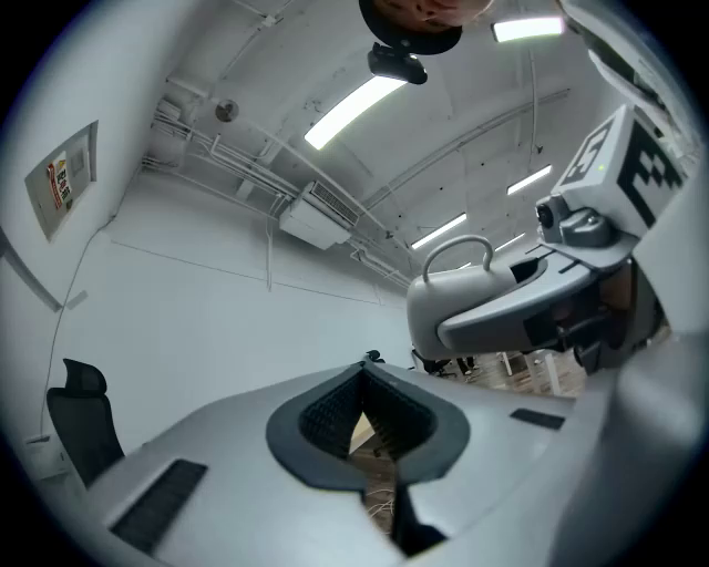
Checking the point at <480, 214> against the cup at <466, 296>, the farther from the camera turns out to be the point at <480, 214>.
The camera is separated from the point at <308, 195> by 1.85 m.
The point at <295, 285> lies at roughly 2.15 m from the camera.
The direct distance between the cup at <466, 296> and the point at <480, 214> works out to 5.59 m.
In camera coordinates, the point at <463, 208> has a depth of 3.68 m.
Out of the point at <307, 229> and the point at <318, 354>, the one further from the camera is the point at <307, 229>.
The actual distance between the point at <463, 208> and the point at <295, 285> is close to 4.34 m.
